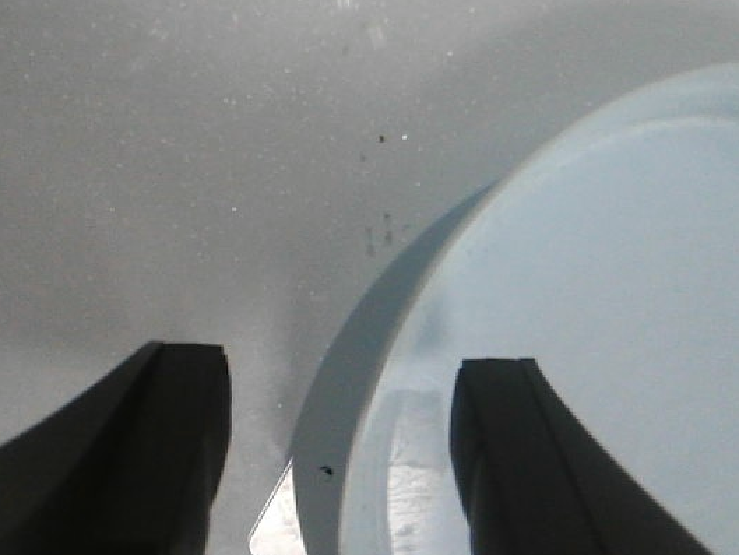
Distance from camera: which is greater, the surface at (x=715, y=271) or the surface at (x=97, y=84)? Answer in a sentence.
The surface at (x=715, y=271), it's more distant.
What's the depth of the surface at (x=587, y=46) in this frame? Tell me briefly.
148 millimetres.
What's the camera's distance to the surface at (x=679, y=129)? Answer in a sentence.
It's 157 millimetres away.
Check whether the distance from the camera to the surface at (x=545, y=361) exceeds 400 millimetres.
no
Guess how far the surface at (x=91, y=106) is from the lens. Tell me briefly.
About 122 millimetres.
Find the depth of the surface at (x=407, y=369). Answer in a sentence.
I'd say 146 millimetres.
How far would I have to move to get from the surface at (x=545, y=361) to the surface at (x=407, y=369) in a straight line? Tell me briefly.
Approximately 33 millimetres.
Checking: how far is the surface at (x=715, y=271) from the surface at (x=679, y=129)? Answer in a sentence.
It comes to 36 millimetres.
